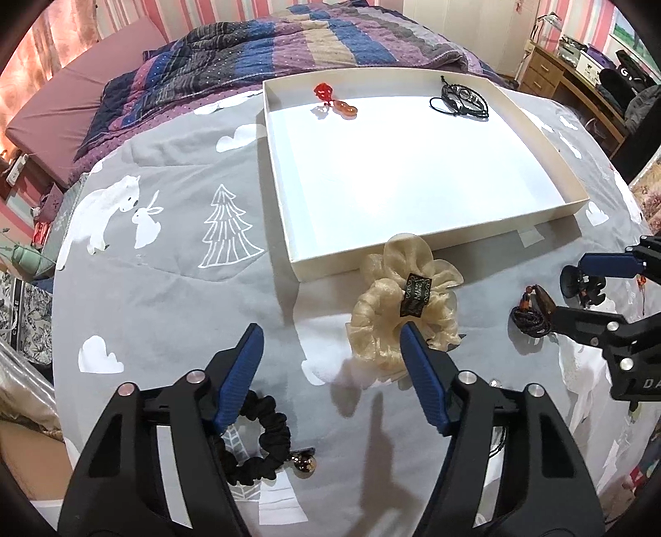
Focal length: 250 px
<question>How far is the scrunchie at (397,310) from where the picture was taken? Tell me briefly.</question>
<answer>That's 144mm.</answer>
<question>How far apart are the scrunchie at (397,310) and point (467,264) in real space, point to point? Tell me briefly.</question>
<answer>I'd say 78mm.</answer>
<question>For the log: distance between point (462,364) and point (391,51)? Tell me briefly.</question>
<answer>approx 1172mm</answer>
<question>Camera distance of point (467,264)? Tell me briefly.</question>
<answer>That's 176mm.</answer>
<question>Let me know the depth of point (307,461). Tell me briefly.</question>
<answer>119mm.</answer>
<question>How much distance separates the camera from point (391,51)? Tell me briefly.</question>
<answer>Close to 782mm.</answer>
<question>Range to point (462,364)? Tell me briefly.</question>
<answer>147mm.</answer>
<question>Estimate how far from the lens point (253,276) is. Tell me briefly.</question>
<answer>The camera is 176mm from point (253,276).</answer>
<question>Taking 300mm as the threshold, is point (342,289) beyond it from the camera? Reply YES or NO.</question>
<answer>NO</answer>
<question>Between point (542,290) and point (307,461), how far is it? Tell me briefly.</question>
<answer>Roughly 212mm in a straight line.</answer>
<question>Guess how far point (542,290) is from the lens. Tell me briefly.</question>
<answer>154mm.</answer>
